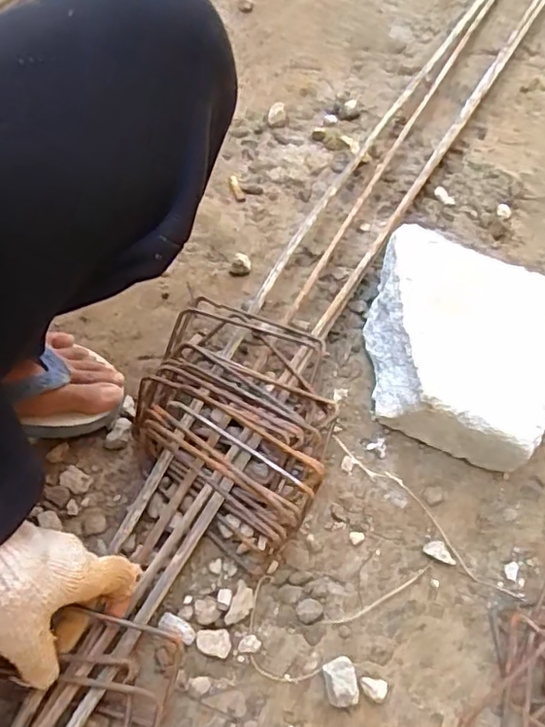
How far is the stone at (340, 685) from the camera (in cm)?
47.1
